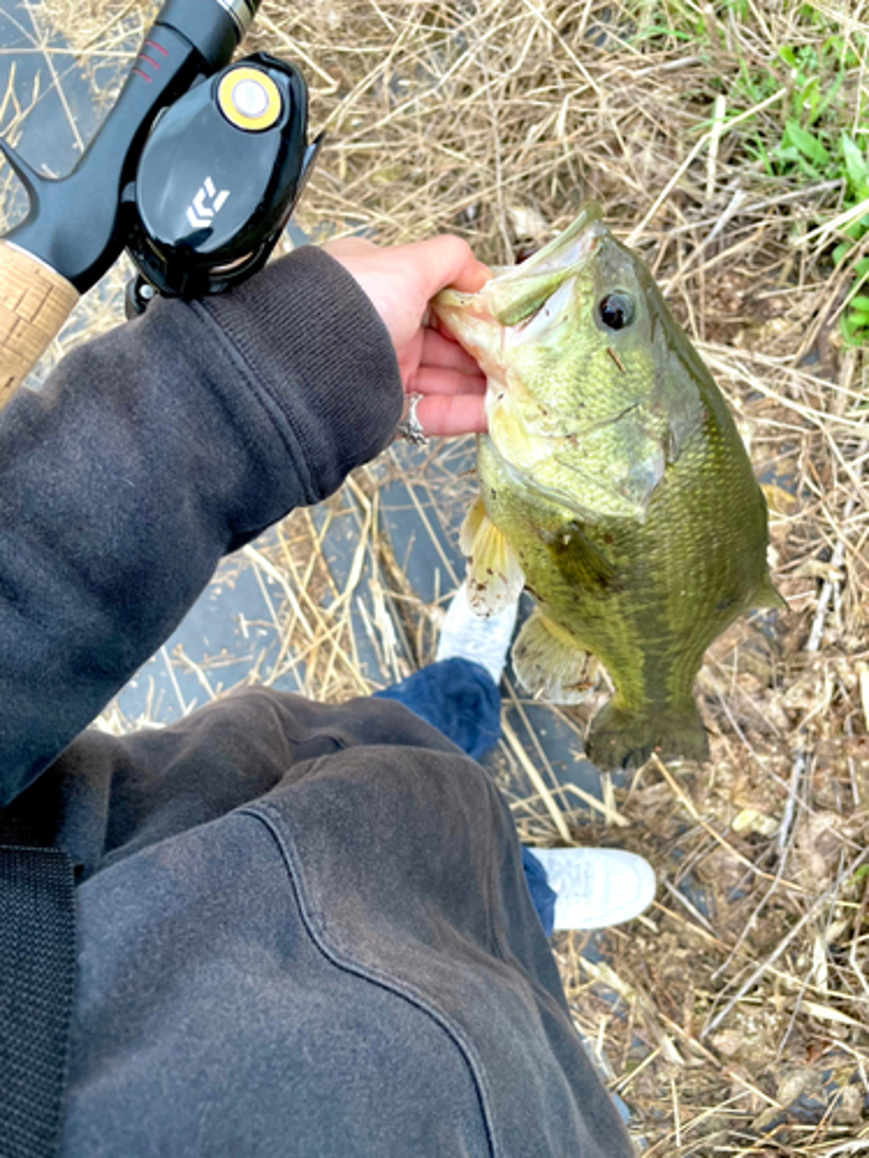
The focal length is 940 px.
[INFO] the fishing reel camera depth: 333 millimeters.
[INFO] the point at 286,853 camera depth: 336 millimeters.
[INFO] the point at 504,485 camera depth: 469 millimeters.
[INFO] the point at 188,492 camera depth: 351 millimeters.
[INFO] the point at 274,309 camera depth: 358 millimeters.
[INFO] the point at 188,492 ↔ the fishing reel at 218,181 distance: 111 millimeters.
